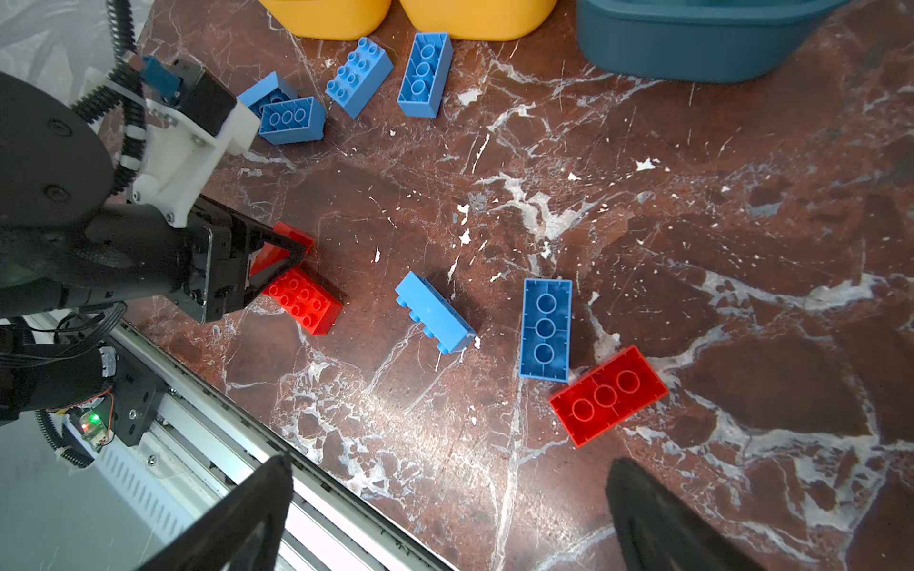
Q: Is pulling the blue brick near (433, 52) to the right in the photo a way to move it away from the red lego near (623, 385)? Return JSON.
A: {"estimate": "no"}
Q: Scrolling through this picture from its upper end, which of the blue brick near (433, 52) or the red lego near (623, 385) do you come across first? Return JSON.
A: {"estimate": "the blue brick"}
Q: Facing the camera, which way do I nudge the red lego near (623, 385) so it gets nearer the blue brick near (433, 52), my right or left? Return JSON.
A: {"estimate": "right"}
